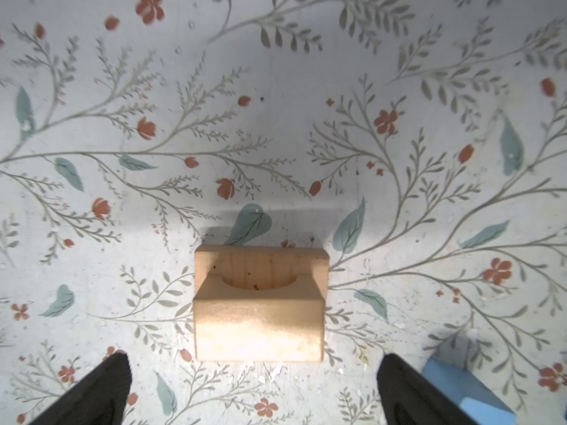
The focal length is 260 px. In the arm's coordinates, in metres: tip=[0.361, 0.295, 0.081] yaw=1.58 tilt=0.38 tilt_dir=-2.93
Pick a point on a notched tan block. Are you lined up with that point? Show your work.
Notched tan block: at (258, 300)
Where the gripper would land: (255, 338)
Offset right in the picture ≈ 0.002 m
Offset up in the picture ≈ 0.017 m
Picture right, in the arm's axes = (cos(yaw), sin(yaw)) = (cos(1.58), sin(1.58)) = (-0.009, 1.000)
Picture up, in the arm's axes = (-sin(yaw), cos(yaw)) = (-1.000, -0.009)
Move = offset right × picture right + offset up × picture up = 0.002 × (-0.009, 1.000) + 0.017 × (-1.000, -0.009) = (-0.017, 0.002) m
Goal = tip + move = (0.361, 0.295) + (-0.017, 0.002) = (0.344, 0.297) m
Length of the move = √((-0.017)² + 0.002²) = 0.017 m
Lined up (within 0.02 m)? 0.017 < 0.02, so yes
